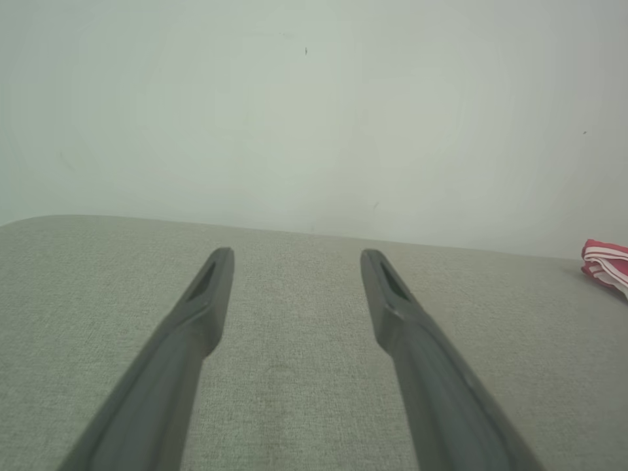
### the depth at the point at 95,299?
Around 26.5 cm

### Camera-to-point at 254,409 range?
Around 20.2 cm

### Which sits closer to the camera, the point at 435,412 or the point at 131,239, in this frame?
The point at 435,412

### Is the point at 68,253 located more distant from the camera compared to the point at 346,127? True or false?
False

